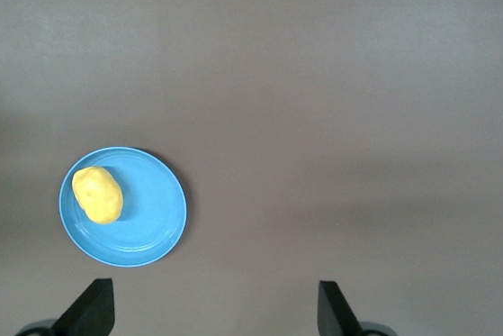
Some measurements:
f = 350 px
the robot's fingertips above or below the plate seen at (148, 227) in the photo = below
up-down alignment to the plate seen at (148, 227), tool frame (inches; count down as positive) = 3.7
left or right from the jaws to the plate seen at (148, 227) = left
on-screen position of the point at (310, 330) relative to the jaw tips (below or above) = below
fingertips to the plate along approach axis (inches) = 15.7
